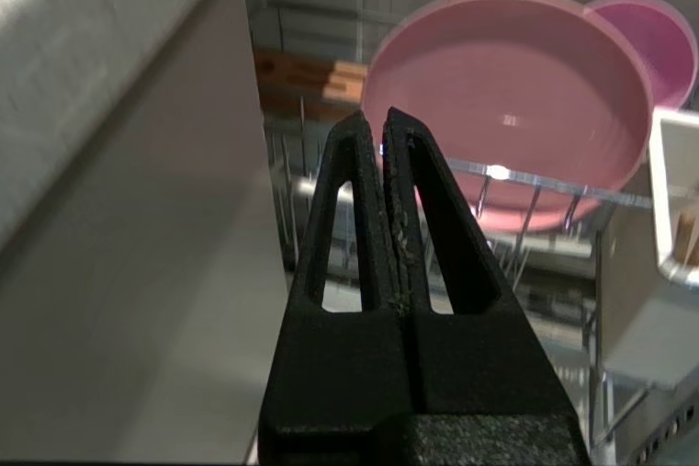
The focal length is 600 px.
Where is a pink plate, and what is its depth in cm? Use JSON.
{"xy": [517, 75], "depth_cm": 46.1}
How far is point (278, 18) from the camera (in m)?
0.653
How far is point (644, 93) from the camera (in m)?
0.410
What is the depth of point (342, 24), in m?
0.643
